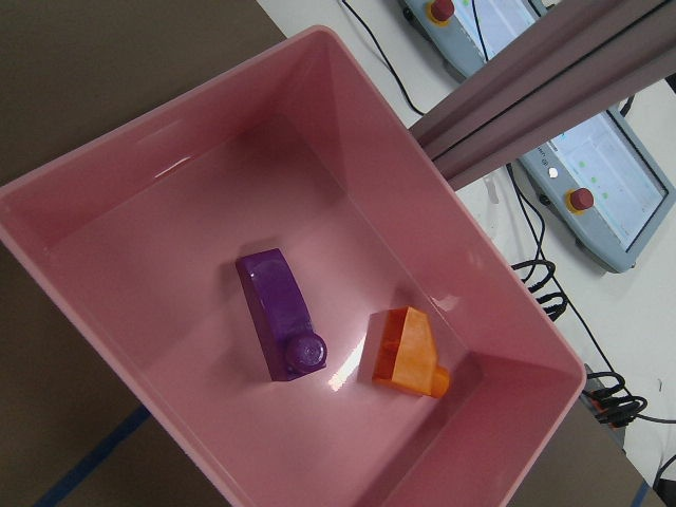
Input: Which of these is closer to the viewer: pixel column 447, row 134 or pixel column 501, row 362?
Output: pixel column 447, row 134
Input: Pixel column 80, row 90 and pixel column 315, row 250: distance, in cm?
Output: about 21 cm
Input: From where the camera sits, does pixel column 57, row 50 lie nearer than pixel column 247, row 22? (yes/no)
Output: yes
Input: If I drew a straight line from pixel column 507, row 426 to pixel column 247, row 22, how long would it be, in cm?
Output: about 40 cm
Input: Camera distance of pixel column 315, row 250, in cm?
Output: about 41 cm
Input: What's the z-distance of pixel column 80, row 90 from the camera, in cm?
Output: about 36 cm
